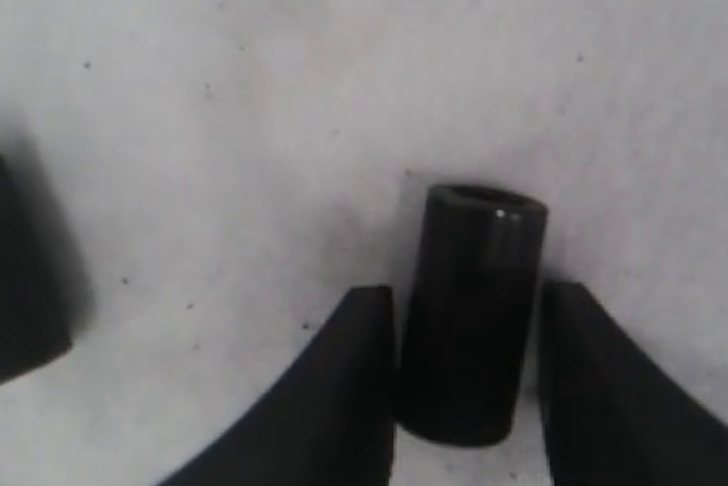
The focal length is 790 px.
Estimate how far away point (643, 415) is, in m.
0.080
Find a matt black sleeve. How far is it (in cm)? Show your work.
Pixel: (474, 309)
Endpoints: (409, 305), (529, 326)
Size in the image = √((529 - 409)² + (326 - 305)²) = 122 px
Physical size ≈ 1.7 cm
Depth = focal length · physical size / size in the image = 790 · 1.7 / 122 = 11.0 cm
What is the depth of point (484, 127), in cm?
12.6
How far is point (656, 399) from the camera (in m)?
0.083
